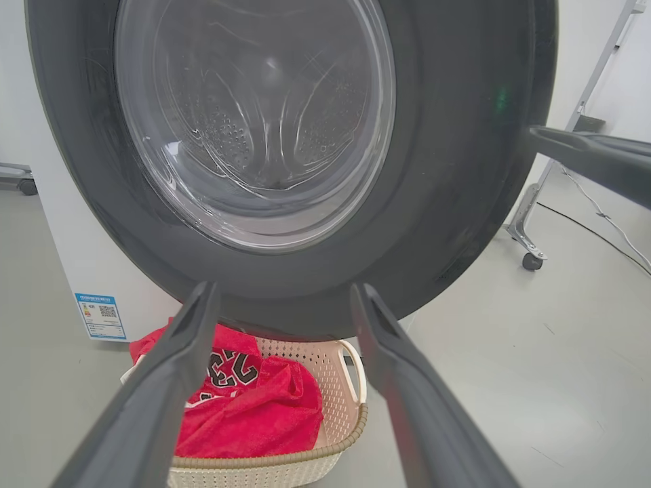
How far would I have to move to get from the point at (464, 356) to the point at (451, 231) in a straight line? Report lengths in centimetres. around 60.3 cm
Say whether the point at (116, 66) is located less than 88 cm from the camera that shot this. yes
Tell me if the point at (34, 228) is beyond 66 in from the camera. no
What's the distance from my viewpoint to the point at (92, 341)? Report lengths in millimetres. around 586 mm
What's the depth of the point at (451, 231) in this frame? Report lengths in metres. around 0.255 m
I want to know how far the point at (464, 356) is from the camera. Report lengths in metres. around 0.753 m
